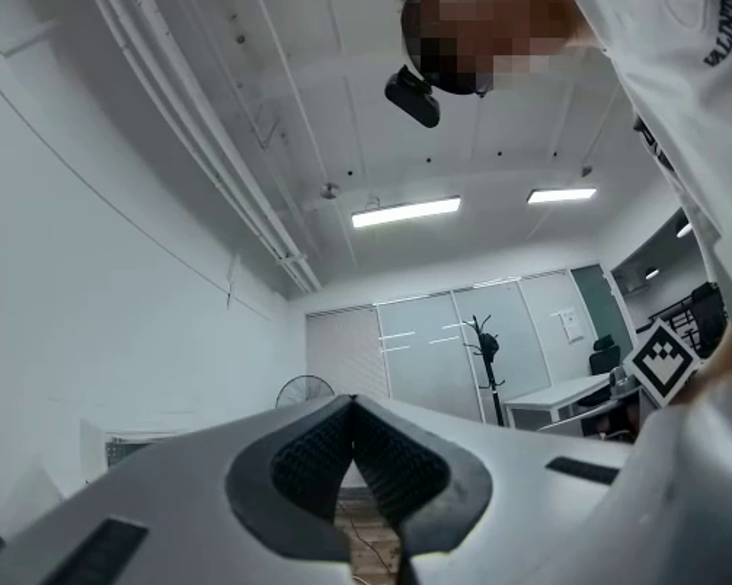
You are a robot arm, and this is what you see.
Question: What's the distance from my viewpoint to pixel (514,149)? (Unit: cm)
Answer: 251.3 centimetres

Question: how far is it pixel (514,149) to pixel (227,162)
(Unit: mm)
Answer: 3559 millimetres

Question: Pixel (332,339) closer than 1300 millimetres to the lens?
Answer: nope

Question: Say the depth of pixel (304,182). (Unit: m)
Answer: 2.694 metres

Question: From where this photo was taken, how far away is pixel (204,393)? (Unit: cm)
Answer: 133.9 centimetres

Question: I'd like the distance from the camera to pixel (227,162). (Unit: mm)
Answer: 1355 millimetres

